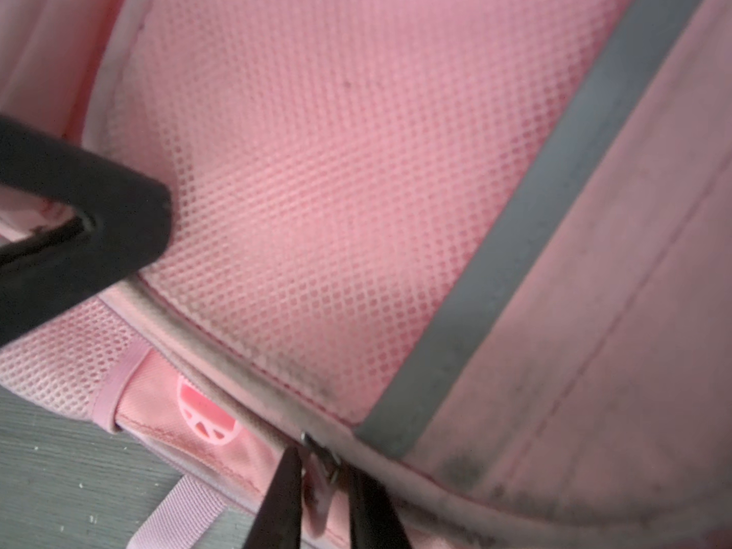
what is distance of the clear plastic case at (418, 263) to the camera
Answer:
Clear plastic case not visible
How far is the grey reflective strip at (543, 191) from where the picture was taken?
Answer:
Approx. 67 millimeters
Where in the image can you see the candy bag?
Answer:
Can't see any candy bag
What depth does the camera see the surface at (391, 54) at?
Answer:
Approx. 66 millimeters
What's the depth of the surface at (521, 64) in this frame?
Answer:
Approx. 66 millimeters
